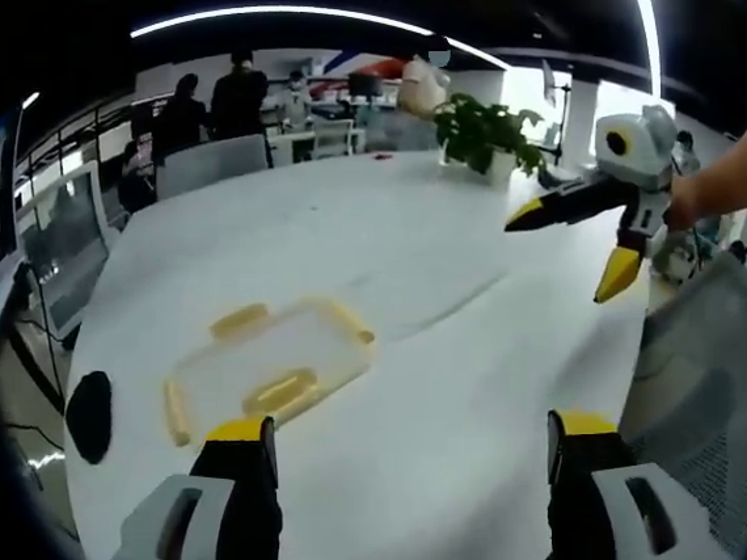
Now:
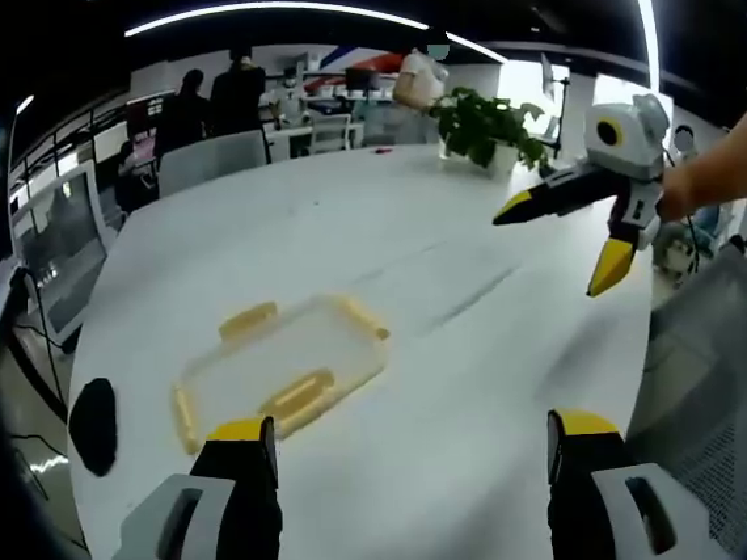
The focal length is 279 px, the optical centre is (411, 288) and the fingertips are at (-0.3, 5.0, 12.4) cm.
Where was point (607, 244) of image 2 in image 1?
[614, 252]
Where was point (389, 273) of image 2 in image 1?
[380, 278]
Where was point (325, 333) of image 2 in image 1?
[312, 334]
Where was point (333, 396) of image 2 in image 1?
[317, 394]
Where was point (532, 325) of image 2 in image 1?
[525, 331]
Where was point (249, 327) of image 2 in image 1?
[239, 326]
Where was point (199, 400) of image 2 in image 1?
[189, 395]
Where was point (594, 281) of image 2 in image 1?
[601, 288]
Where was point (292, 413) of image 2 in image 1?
[276, 409]
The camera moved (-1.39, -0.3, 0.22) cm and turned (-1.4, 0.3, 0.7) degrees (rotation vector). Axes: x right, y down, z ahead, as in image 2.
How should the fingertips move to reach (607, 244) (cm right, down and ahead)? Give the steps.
Match in image 1: (614, 252)
Lens distortion: too large to triangulate
Depth: about 17.8 cm
Right of the camera: about 15.4 cm
Down from the camera: about -3.5 cm
From the fingertips = (right, down, depth) - fingertips = (15.4, -3.5, 17.8) - (-0.3, 5.0, 12.4) = (15.7, -8.5, 5.4) cm
If I closed now, would that point be between the fingertips? no
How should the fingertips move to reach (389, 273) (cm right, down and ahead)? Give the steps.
Match in image 1: (380, 278)
Lens distortion: small
With the camera's turn undone = (380, 278) rotated by (1.4, -0.3, -0.7) degrees = (378, 272)
Shift in x = 378 - 389 = -11 px
Pixels from centre = 378 - 411 = -33 px
Depth = (focal length * move right - pixels from centre * move ahead) / shift = (279 * (-1.39) - (-33) * 0.22) / (-11) = (-387.81 - (-7.26)) / (-11) = -380.55 / (-11) = 34.6 cm
Right of the camera = (x - centre x) * depth / focal length = (389 - 411) * 34.6 / 279 = -2.7 cm
Down from the camera = (y - centre y) * depth / focal length = (273 - 288) * 34.6 / 279 = -1.9 cm
From the fingertips = (right, down, depth) - fingertips = (-2.7, -1.9, 34.6) - (-0.3, 5.0, 12.4) = (-2.4, -6.9, 22.2) cm
If I closed now, would that point be between the fingertips? no
